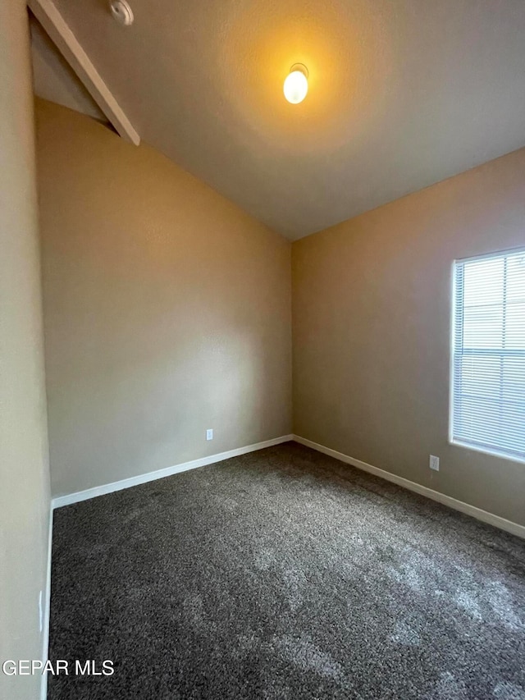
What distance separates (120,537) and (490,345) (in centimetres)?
316

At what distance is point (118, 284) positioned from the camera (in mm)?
2908

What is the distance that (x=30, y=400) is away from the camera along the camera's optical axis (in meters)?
1.39

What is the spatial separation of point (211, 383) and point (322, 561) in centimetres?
208

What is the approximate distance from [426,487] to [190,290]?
9.89ft

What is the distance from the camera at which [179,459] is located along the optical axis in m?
3.30

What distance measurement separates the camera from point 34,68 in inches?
91.9

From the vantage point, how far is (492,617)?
1.57 m

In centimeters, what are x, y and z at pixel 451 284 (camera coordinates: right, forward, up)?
(157, 251, 55)

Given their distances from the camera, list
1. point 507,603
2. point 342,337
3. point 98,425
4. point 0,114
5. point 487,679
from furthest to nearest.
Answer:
1. point 342,337
2. point 98,425
3. point 507,603
4. point 487,679
5. point 0,114

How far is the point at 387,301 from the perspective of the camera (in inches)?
117

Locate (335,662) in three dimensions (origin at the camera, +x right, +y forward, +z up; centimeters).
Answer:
(33, 135, -140)

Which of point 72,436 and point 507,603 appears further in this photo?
point 72,436

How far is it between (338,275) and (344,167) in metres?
1.12

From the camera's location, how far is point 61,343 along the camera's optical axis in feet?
8.75

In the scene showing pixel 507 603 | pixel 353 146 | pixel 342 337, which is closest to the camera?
pixel 507 603

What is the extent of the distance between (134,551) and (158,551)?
0.56 feet

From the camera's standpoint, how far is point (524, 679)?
1287mm

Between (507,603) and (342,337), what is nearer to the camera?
(507,603)

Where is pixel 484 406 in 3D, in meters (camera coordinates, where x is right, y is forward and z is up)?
(1.76, 2.39, -0.45)

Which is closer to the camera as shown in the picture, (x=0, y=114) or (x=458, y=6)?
(x=0, y=114)

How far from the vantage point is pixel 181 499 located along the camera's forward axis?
2.73 m

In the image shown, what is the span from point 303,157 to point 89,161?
1937 mm
